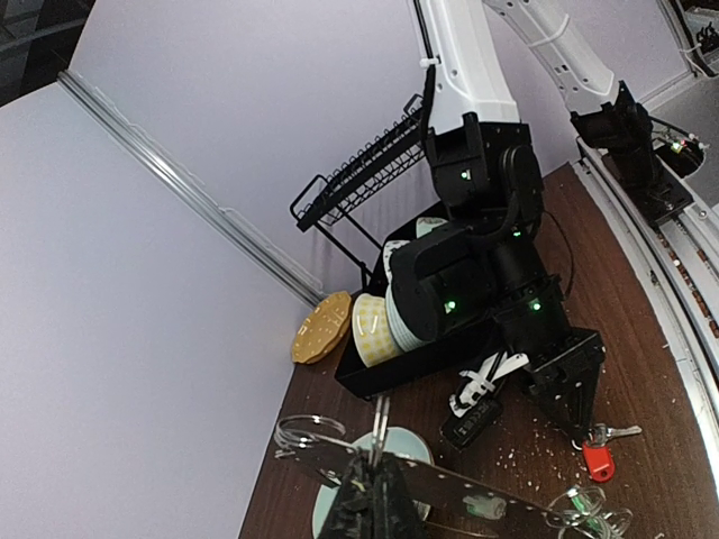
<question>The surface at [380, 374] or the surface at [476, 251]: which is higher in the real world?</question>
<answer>The surface at [476, 251]</answer>
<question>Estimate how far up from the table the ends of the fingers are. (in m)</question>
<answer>0.272 meters</answer>
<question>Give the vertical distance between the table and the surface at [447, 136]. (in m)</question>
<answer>0.261 meters</answer>
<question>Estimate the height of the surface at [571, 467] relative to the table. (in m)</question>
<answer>0.000 meters</answer>
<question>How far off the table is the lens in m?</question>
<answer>0.342 meters</answer>
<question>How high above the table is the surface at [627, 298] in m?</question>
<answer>0.000 meters</answer>
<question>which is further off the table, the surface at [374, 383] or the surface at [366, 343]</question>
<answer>The surface at [366, 343]</answer>
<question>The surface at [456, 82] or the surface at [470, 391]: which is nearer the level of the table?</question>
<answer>The surface at [470, 391]</answer>
